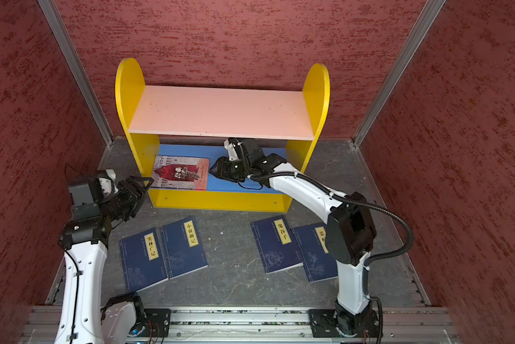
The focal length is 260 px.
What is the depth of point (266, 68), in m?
0.978
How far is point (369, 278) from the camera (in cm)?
85.0
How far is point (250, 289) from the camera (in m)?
0.820
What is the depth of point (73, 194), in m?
0.544
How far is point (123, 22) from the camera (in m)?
0.857
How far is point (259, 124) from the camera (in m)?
0.706
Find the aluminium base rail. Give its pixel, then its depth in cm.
(418, 326), 76.9 cm
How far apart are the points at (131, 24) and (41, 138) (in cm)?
46.7
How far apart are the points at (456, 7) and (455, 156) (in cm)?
43.3
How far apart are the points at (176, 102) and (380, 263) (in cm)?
85.0
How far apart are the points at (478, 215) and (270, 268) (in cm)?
58.3
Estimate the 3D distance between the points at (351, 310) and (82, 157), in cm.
104.9
